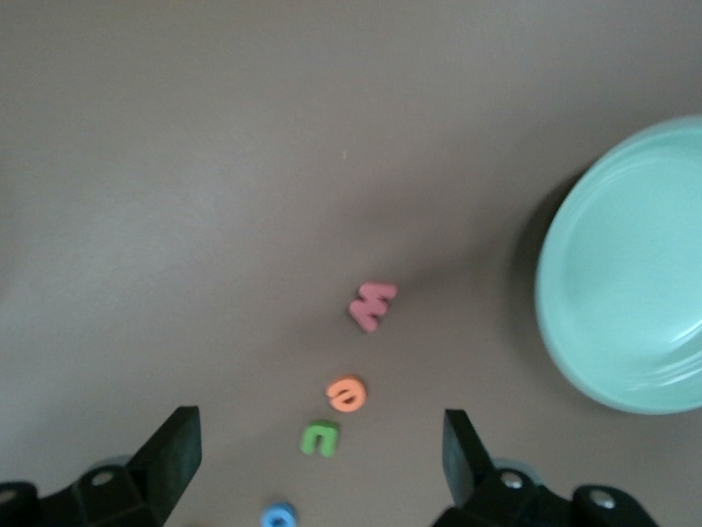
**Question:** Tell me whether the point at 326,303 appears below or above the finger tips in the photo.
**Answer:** Above

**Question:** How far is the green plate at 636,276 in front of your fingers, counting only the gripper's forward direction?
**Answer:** 142 mm

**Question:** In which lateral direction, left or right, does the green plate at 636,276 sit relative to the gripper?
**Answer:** Right

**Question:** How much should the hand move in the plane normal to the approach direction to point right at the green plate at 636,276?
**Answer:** Right: 216 mm, up: 35 mm

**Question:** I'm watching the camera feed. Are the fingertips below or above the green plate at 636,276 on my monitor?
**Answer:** Below

